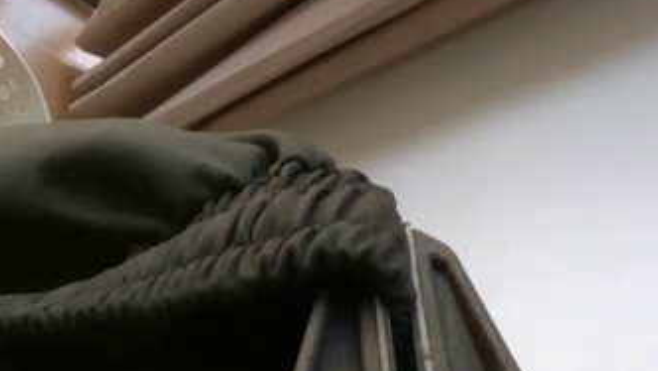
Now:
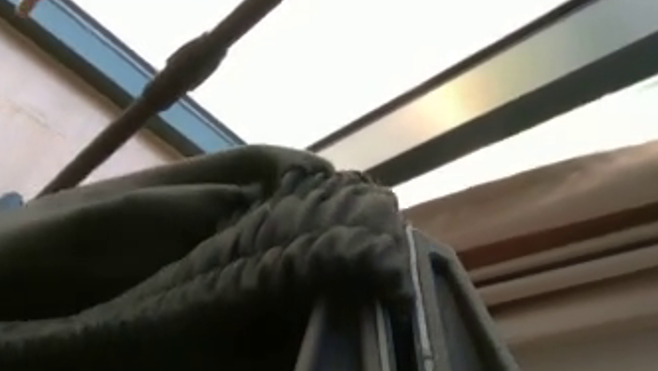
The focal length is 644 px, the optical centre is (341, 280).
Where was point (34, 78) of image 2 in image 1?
out of view
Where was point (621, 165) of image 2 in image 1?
out of view
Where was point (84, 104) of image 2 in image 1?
out of view
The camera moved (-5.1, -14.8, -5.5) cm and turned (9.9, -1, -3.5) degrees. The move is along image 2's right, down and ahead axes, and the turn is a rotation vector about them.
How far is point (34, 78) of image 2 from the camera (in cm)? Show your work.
Match in image 1: out of view, so can't triangulate
Depth by eye ≈ 121.4 cm
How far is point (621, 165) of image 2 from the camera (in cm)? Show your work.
Match in image 1: out of view, so can't triangulate
Depth by eye ≈ 94.1 cm
